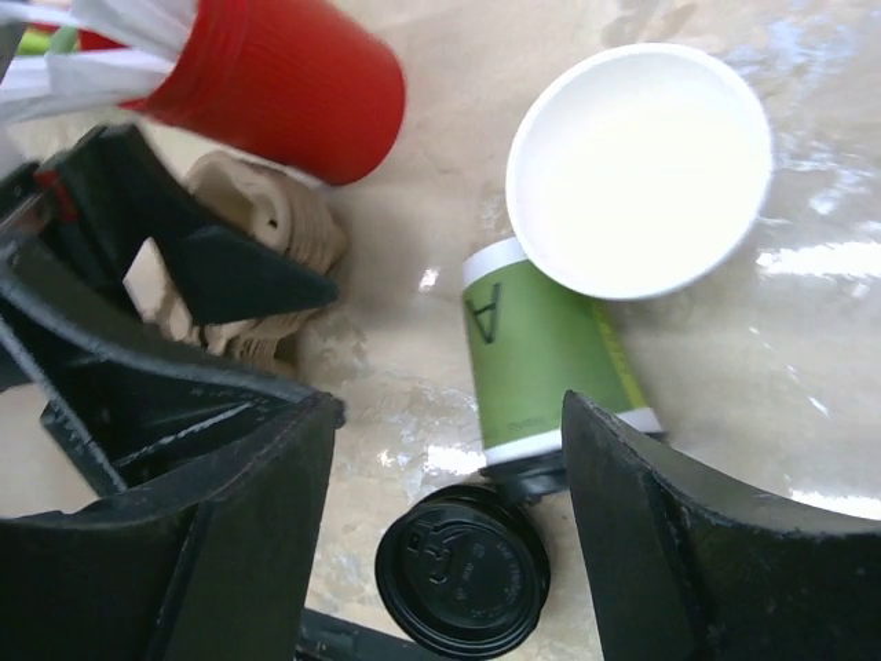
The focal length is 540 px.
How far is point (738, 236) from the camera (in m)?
0.171
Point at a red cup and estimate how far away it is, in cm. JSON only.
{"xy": [282, 83], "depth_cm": 28.2}
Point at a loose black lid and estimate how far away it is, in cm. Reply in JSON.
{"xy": [463, 569], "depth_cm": 30.3}
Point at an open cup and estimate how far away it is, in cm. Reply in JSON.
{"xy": [642, 165], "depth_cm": 18.6}
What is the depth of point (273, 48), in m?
0.268
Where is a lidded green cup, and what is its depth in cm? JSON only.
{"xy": [538, 357], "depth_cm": 24.1}
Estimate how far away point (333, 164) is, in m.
0.354
